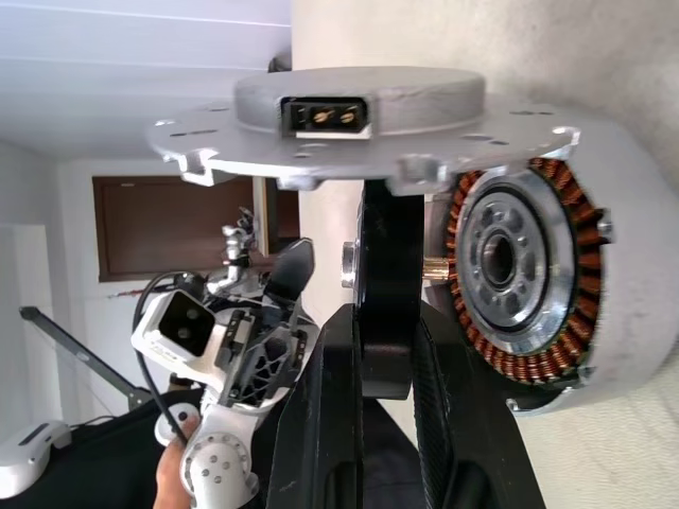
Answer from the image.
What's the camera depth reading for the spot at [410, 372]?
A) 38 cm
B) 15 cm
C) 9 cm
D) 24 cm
C) 9 cm

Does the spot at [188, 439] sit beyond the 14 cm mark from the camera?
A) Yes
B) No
A) Yes

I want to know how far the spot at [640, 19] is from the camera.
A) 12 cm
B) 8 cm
A) 12 cm

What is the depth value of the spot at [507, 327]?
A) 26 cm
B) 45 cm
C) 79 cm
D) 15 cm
D) 15 cm

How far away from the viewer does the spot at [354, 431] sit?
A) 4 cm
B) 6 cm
B) 6 cm

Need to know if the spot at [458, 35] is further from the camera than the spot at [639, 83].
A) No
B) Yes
B) Yes

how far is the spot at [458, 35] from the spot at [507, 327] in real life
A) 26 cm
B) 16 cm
B) 16 cm

